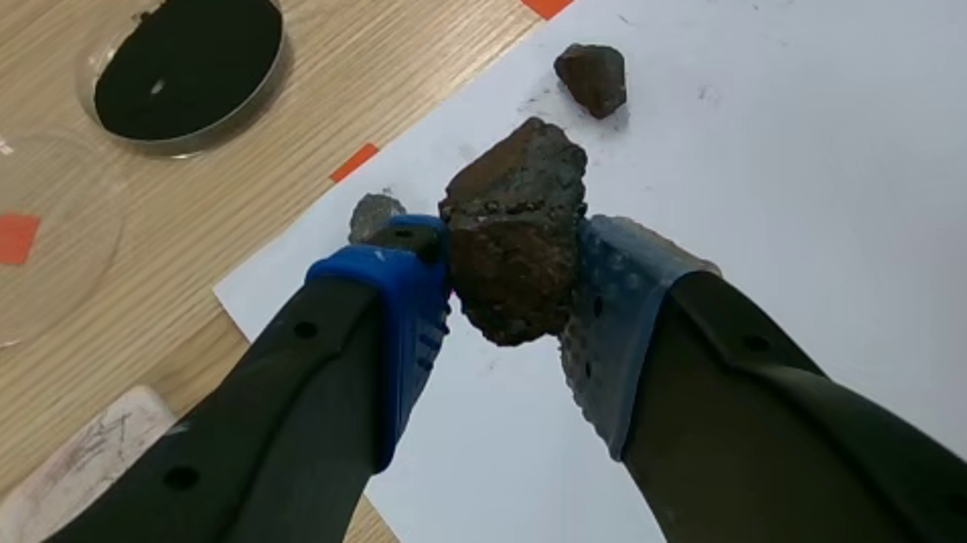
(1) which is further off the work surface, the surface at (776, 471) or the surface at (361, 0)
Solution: Of the surface at (776, 471) and the surface at (361, 0), the surface at (776, 471) is higher.
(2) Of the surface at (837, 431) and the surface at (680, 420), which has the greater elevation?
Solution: The one that's higher is the surface at (837, 431).
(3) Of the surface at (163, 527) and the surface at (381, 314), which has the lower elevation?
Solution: Of the surface at (163, 527) and the surface at (381, 314), the surface at (381, 314) is lower.
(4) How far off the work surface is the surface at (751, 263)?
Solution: Relative to the work surface, the height of the surface at (751, 263) is 0.000 m.
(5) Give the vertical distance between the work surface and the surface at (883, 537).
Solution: Relative to the work surface, the height of the surface at (883, 537) is 0.160 m.
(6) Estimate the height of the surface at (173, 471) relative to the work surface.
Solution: The surface at (173, 471) is 0.166 m above the work surface.
